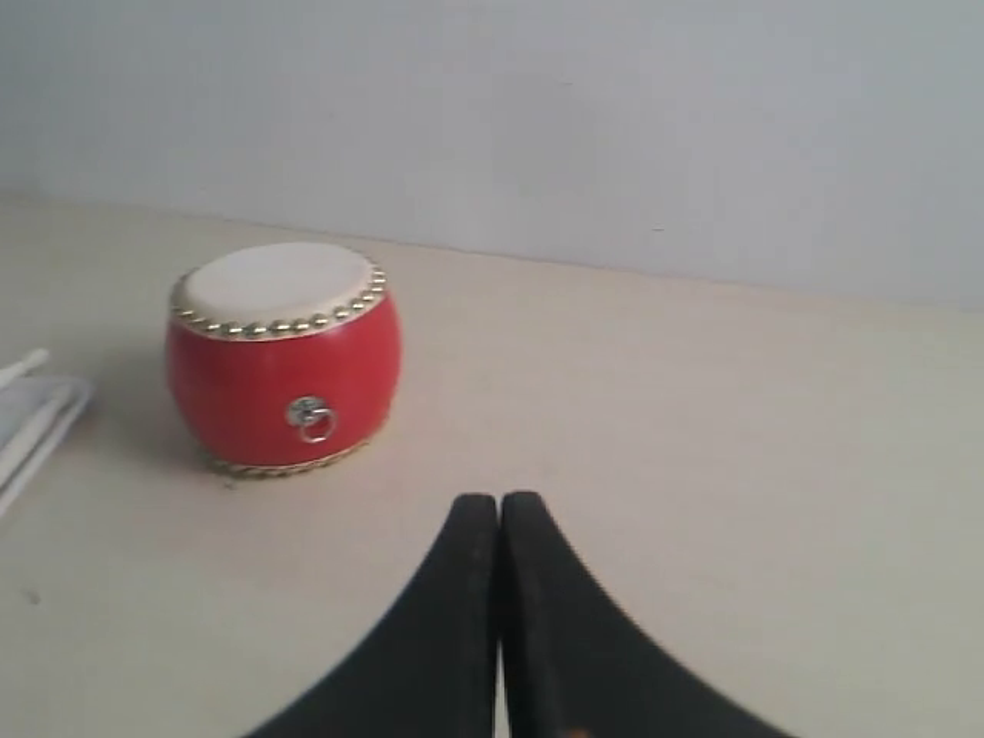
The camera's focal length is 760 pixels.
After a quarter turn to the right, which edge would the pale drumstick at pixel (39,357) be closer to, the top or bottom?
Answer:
Top
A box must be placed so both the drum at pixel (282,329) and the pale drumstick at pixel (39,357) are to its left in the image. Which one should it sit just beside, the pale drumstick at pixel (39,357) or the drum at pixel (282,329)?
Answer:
The drum
